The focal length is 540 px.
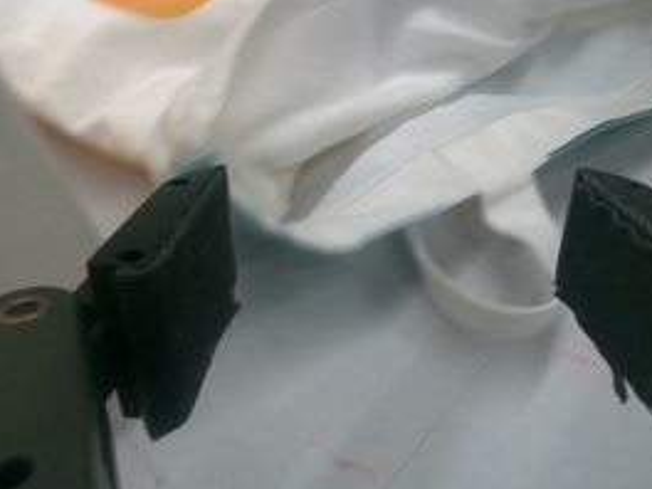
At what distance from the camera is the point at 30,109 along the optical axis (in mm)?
217

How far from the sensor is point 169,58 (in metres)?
0.224

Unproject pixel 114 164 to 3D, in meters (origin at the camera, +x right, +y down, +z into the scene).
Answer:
(-0.090, -0.034, 0.238)

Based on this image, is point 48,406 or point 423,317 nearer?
point 48,406

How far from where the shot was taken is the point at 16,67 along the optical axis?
0.724ft

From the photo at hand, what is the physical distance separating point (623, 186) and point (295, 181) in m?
0.124

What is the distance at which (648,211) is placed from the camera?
3.38 inches

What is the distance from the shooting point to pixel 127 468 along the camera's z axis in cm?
16.0

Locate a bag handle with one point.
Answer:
(482, 292)

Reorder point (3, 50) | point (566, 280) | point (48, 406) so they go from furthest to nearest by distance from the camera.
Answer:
point (3, 50) → point (566, 280) → point (48, 406)

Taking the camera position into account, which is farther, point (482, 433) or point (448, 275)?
point (448, 275)

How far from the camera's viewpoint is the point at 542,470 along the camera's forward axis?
151mm

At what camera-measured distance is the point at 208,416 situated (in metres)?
0.168

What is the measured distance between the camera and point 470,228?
205 millimetres

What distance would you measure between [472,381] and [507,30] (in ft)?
0.523

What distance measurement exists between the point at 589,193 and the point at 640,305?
2.4 centimetres

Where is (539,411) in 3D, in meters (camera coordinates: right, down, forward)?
(0.067, 0.052, 0.161)
